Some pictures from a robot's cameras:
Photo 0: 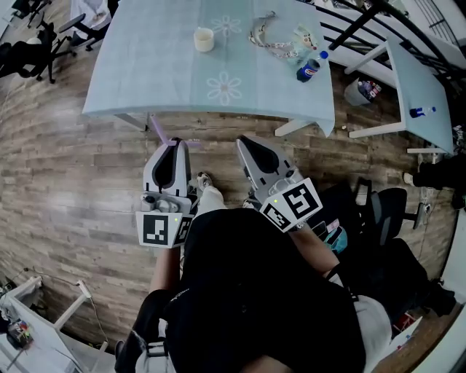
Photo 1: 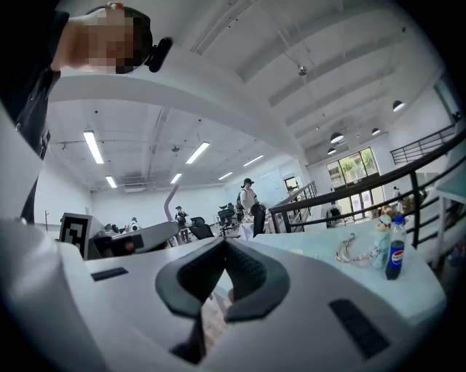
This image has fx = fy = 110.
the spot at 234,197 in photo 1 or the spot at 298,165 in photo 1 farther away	The spot at 234,197 in photo 1.
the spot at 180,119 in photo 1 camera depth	2.63 m.
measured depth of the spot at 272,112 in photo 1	3.15 m.
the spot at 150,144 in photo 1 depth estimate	2.96 m.
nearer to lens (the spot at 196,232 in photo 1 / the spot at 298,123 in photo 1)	The spot at 196,232 in photo 1.
